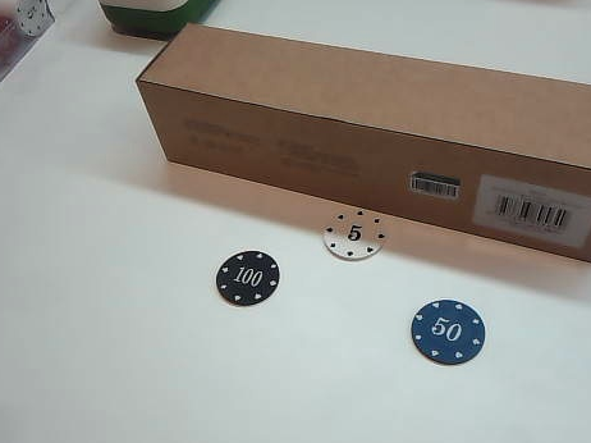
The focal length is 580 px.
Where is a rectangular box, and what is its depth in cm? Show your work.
Position in the image: (393, 112)
Opposite edges: (379, 212), (403, 58)
Apparent size = √((403 − 379)² + (212 − 58)²) = 156 px
Actual size ≈ 9.1 cm
Depth = focal length × actual size / apparent size = 580 × 9.1 / 156 = 33.8 cm
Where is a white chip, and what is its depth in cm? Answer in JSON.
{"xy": [354, 236], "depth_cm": 35.6}
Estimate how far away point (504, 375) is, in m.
0.297
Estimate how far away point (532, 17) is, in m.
0.458
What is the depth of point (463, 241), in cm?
34.6
